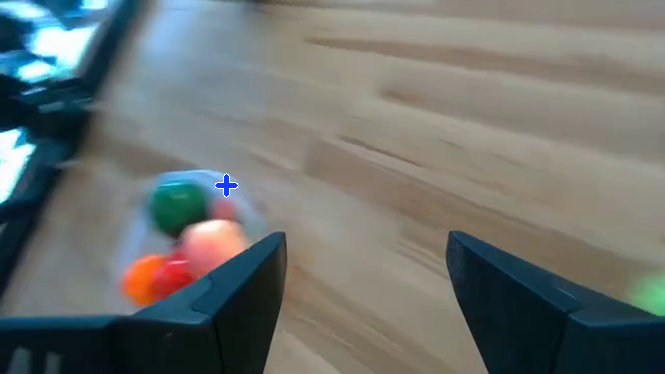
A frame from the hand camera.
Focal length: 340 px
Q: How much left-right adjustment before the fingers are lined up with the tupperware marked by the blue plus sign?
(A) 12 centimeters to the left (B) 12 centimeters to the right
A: A
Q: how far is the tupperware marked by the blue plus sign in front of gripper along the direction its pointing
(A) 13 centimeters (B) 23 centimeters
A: B
